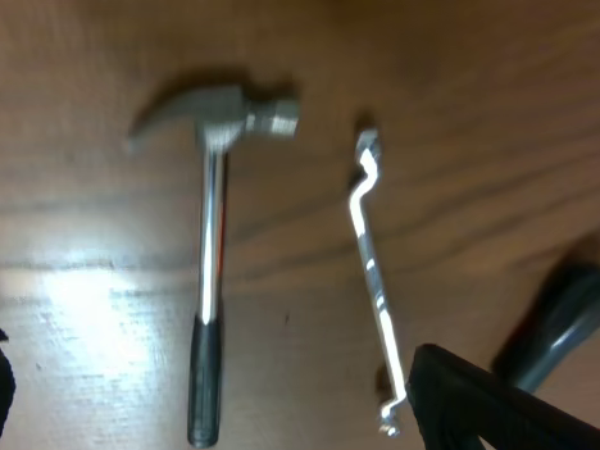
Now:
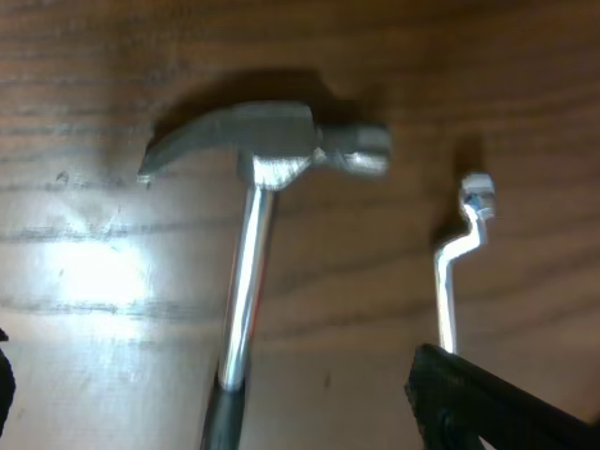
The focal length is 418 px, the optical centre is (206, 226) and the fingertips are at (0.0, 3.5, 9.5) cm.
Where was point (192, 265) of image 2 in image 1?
[170, 221]
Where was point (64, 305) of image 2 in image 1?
[73, 263]
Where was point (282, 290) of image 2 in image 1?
[240, 238]
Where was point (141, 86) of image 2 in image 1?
[123, 84]
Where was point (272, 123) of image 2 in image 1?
[214, 101]
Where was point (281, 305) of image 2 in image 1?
[241, 251]
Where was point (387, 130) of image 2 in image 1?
[297, 101]
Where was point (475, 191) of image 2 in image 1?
[366, 141]
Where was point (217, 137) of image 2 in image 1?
[177, 115]
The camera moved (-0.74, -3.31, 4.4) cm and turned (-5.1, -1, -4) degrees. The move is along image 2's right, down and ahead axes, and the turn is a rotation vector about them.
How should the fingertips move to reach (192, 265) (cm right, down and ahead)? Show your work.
In image 1: (170, 221)
Lens distortion: small
Corrected for the turn = (170, 221) rotated by (5.1, 1, 4) degrees = (179, 181)
Parallax in y = 181 - 265 = -84 px
Pixels from centre = 181 - 226 = -45 px
Depth = (focal length · move down - pixels from centre · move ahead) / parallax = (418 · (-3.31) - (-45) · 4.4) / (-84) = (-1383.58 - (-198)) / (-84) = -1185.58 / (-84) = 14.1 cm
Right of the camera = (x - centre x) · depth / focal length = (192 - 206) · 14.1 / 418 = -0.5 cm
Down from the camera = (y - centre y) · depth / focal length = (265 - 226) · 14.1 / 418 = 1.3 cm
From the fingertips = (right, down, depth) - fingertips = (-0.5, 1.3, 14.1) - (0.0, 3.5, 9.5) = (-0.5, -2.2, 4.6) cm
Is that point where the fingertips would close? no
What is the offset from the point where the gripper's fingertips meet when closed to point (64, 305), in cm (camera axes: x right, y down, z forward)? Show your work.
In image 1: (73, 263)
Lens distortion: small
Corrected for the turn = (73, 263) rotated by (5.1, 1, 4) degrees = (80, 217)
Parallax in y = 217 - 305 = -88 px
Pixels from centre = 217 - 226 = -9 px
Depth = (focal length · move down - pixels from centre · move ahead) / parallax = (418 · (-3.31) - (-9) · 4.4) / (-88) = (-1383.58 - (-39.6)) / (-88) = -1343.98 / (-88) = 15.3 cm
Right of the camera = (x - centre x) · depth / focal length = (64 - 206) · 15.3 / 418 = -5.2 cm
Down from the camera = (y - centre y) · depth / focal length = (305 - 226) · 15.3 / 418 = 2.9 cm
From the fingertips = (right, down, depth) - fingertips = (-5.2, 2.9, 15.3) - (0.0, 3.5, 9.5) = (-5.2, -0.6, 5.8) cm
Is that point where the fingertips would close? no
